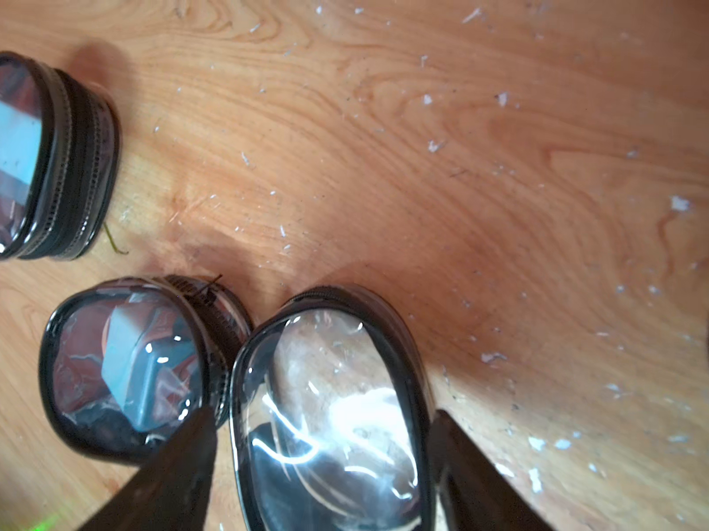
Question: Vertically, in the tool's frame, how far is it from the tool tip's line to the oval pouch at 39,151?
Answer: Around 0.065 m up, I think.

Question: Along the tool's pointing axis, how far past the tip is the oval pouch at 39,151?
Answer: 0.088 m more.

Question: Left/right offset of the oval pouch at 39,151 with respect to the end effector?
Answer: Probably 0.138 m left.

